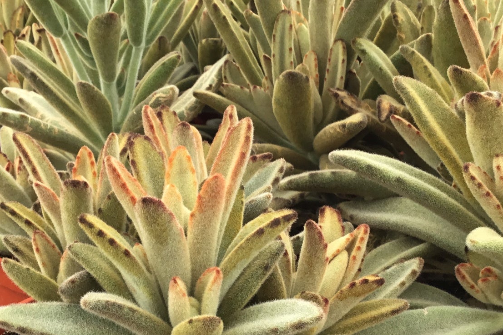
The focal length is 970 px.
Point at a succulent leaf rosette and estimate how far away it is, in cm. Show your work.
Pixel: (220, 292)
Opposite edges: (7, 240), (483, 334)
Size in the image = √((483 − 7)² + (334 − 240)²) = 485 px
True size ≈ 17.0 cm
Depth = focal length × true size ÷ size in the image = 970 × 17.0 ÷ 485 = 34.0 cm
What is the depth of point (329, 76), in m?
0.480
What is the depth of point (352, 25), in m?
0.468
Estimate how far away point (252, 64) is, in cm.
50.5
